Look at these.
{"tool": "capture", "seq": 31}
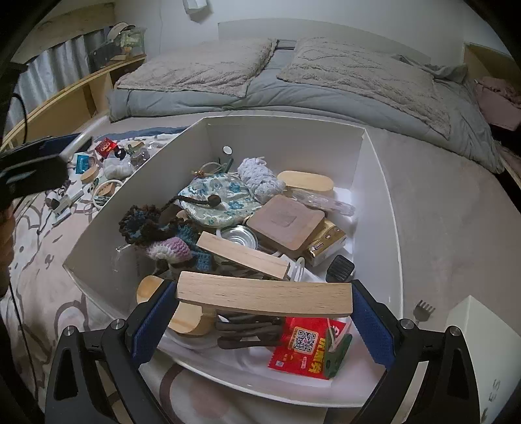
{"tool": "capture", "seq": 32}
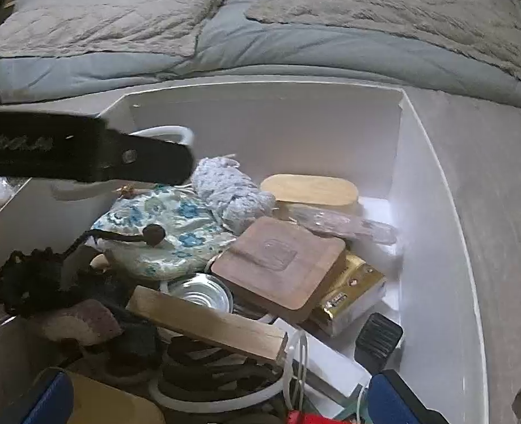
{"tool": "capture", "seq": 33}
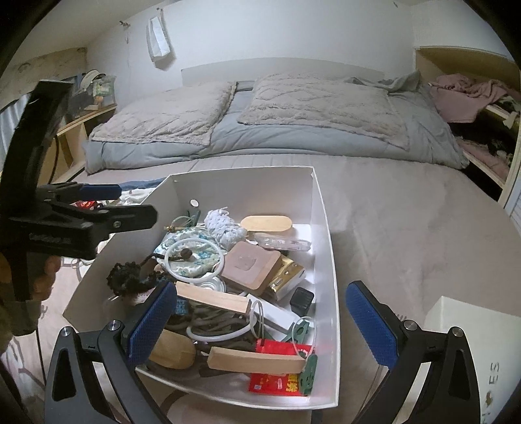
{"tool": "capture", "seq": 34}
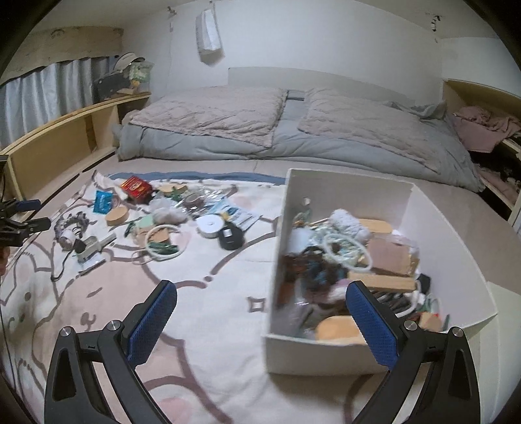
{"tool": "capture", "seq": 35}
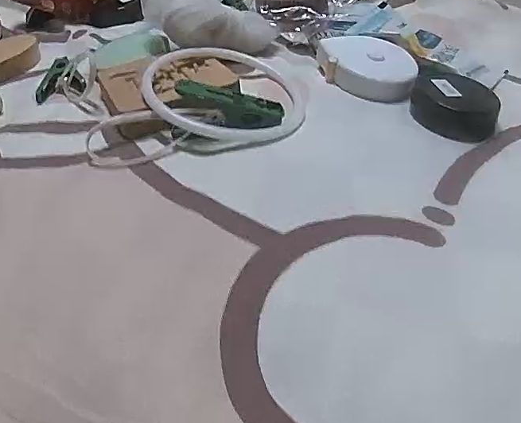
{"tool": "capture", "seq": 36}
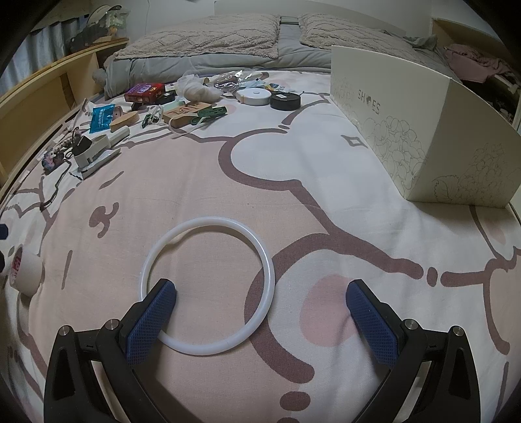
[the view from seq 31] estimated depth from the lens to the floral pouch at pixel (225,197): 267 millimeters
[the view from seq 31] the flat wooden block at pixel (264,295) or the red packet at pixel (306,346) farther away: the red packet
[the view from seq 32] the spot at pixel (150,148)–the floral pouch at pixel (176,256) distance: 120 millimeters
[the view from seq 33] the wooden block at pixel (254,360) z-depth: 145 millimeters
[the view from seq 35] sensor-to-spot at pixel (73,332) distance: 144 millimeters
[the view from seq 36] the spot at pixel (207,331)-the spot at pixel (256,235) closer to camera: the spot at pixel (207,331)
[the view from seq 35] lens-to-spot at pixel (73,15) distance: 360 millimeters
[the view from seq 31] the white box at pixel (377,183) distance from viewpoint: 174 millimeters
